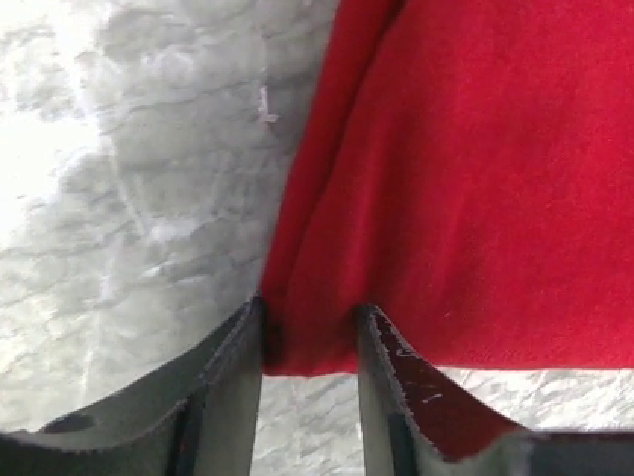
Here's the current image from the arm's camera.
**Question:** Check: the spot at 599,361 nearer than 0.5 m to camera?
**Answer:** Yep.

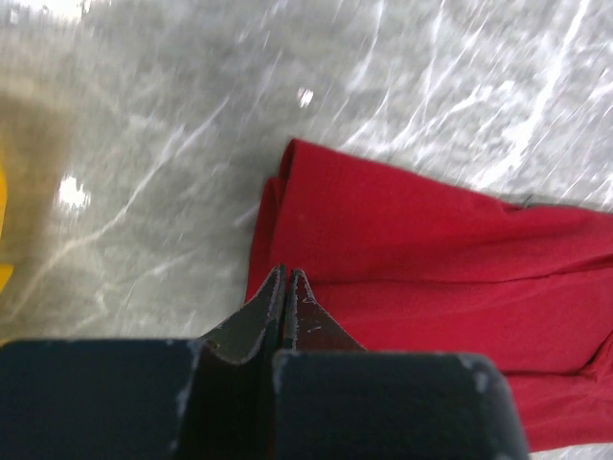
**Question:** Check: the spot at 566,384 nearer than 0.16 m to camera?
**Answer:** Nope.

